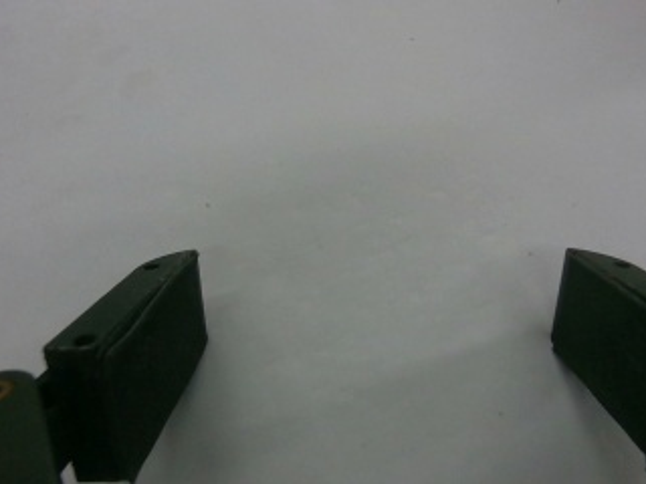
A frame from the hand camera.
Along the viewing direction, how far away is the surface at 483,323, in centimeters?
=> 11.1
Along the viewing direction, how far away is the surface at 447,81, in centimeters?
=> 15.4
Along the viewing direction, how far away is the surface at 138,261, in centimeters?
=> 12.0
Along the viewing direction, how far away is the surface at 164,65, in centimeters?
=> 15.9
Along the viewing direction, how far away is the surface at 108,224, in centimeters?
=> 12.9
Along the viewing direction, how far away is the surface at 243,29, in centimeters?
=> 16.5
